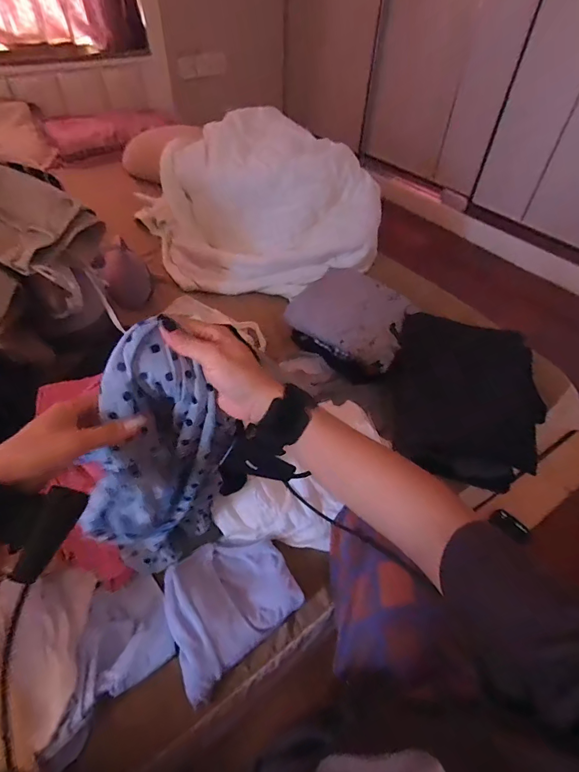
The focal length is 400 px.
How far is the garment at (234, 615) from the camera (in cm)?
54.9
